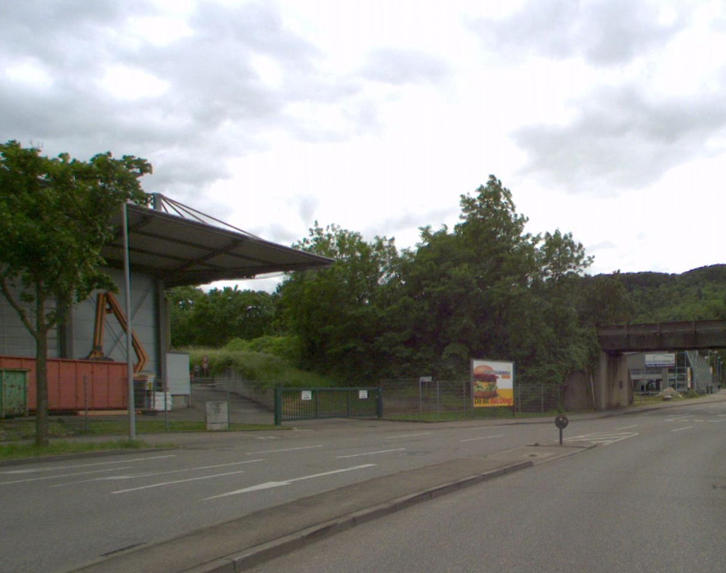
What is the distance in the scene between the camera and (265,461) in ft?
48.1

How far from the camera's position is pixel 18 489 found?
11.2 metres

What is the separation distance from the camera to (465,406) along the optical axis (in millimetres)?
35703

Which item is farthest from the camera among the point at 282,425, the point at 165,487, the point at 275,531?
the point at 282,425

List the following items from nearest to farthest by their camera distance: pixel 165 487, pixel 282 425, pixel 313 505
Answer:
pixel 313 505
pixel 165 487
pixel 282 425

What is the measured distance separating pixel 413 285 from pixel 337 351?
7.93m

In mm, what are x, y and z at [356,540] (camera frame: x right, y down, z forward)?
(-82, 2657, 6100)

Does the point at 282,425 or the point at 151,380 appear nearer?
the point at 282,425

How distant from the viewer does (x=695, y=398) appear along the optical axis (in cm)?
5461

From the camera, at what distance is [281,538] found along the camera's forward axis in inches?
233

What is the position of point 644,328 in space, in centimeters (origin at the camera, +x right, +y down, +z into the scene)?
(2013, 253, 3891)

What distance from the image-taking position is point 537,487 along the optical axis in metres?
9.10

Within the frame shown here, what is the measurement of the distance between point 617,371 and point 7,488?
4015 centimetres

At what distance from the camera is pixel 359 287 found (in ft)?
140

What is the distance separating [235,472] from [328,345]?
113 ft

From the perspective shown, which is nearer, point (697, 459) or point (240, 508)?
point (240, 508)

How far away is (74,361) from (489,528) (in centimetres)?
2887

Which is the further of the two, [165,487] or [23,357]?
[23,357]

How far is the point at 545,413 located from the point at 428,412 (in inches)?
299

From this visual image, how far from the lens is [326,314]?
4462cm

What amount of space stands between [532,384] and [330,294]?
1618cm

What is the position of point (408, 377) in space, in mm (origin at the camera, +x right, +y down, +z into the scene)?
(3364, 6272, 41626)

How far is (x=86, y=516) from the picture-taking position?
8.48 metres
